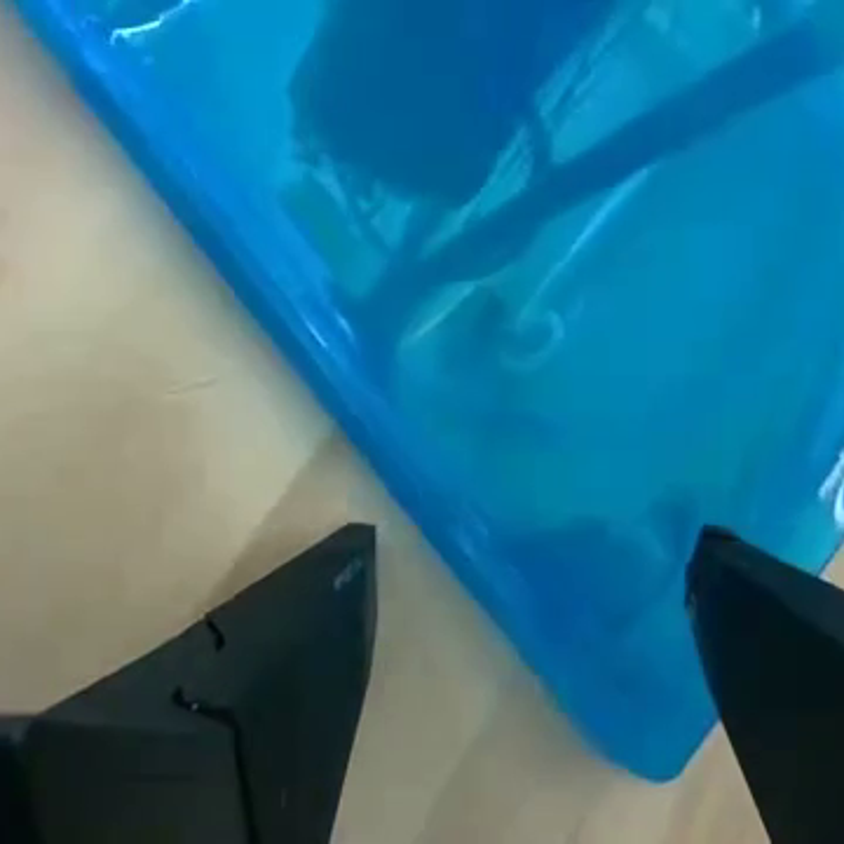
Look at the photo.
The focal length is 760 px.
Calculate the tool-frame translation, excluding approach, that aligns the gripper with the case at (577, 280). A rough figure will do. Right by 1 centimetre, up by 4 centimetres.
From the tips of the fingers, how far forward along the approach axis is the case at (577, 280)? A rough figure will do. Approximately 3 centimetres.
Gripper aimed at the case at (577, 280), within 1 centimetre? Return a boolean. False
